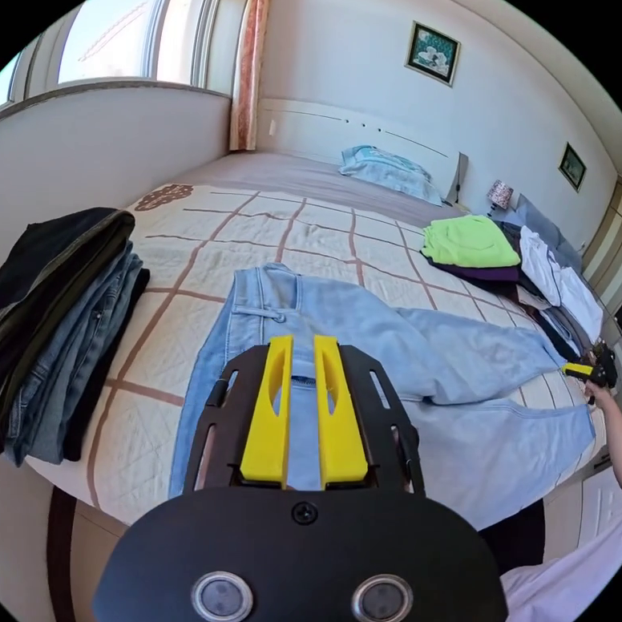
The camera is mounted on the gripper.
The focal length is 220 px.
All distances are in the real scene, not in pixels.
distance from the spot at pixel (442, 214) to the spot at pixel (159, 248) - 178.8 cm
camera proximity the spot at pixel (442, 214) vs the spot at pixel (377, 199) - the spot at pixel (377, 199)
Euclidean distance the spot at pixel (377, 199) to the spot at pixel (246, 250) - 100.6 cm
the spot at pixel (176, 334) z-depth - 33.2 cm
direct distance the spot at pixel (176, 334)–the spot at pixel (450, 336) - 57.5 cm
measured depth of the spot at pixel (150, 252) - 47.9 cm
